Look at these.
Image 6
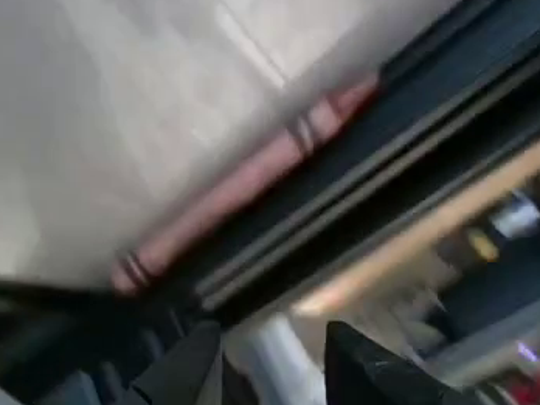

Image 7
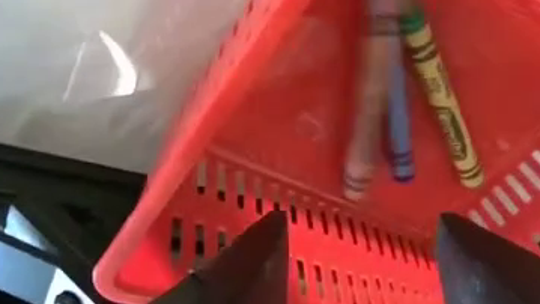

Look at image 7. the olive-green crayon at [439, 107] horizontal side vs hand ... Right
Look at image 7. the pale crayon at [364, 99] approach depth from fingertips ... 6.6cm
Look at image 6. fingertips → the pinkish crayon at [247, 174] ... 5.2cm
